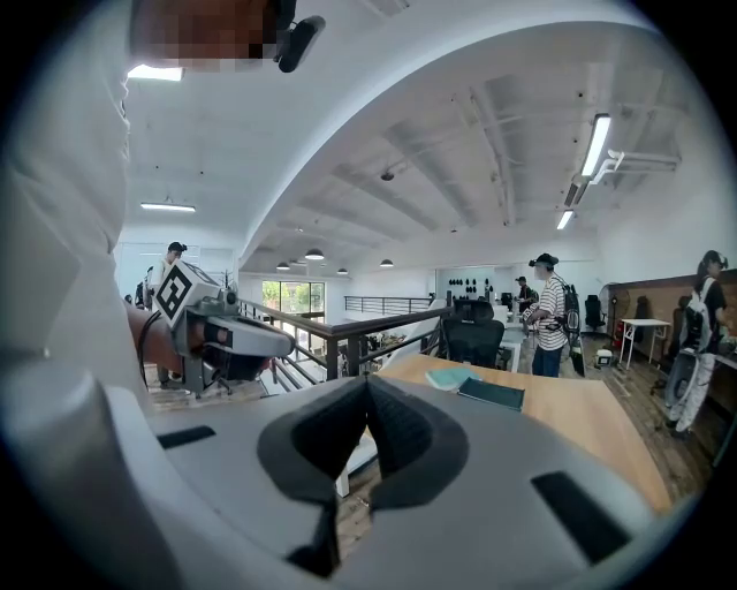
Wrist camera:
**What distance is the container seen at (493, 395) from the camera at (meters)? Leave out the unit.**
0.50

**What distance is the surface at (365, 273) from the camera at (meters)? Leave out the unit.**
7.07

**What distance is the surface at (449, 243) from the camera at (meters)? Leave out the unit.**
5.82

**What distance is the surface at (223, 335) from the camera at (meters)? Leave out the unit.**
0.16

**What distance is the surface at (453, 275) from the camera at (meters)? Leave out the unit.**
6.06

**What distance is the surface at (397, 289) from the camera at (meters)? Leave out the unit.**
6.53

**How much distance lies between the container seen at (493, 395) and the surface at (453, 275), point to point (meters)? Leave out the unit.**
6.25

